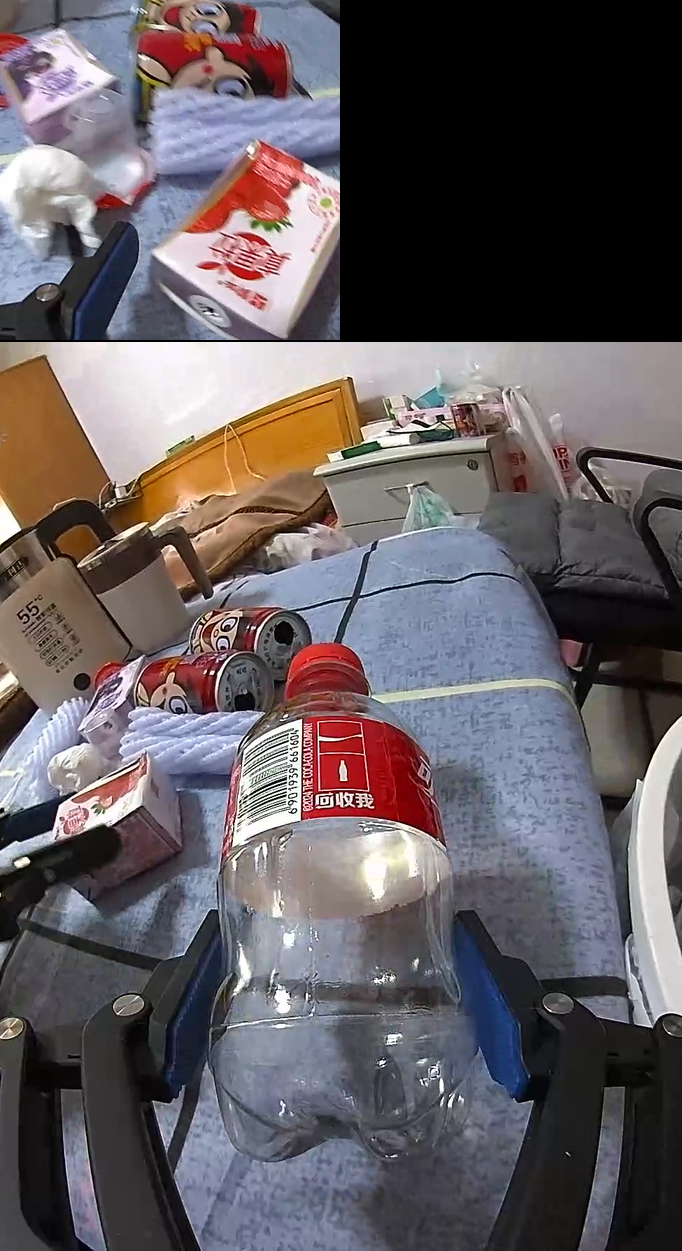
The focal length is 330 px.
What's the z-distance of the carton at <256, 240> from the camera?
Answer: The depth is 10.7 cm.
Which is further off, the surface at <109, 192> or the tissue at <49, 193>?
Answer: It would be the surface at <109, 192>.
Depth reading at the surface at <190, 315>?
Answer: Depth: 12.2 cm.
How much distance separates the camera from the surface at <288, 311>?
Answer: I'd estimate 9.1 cm.
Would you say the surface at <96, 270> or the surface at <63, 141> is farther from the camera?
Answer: The surface at <63, 141> is further.
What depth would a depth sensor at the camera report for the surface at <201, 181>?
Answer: Around 16.4 cm.
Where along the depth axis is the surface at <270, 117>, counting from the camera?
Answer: Roughly 15.4 cm from the viewpoint.
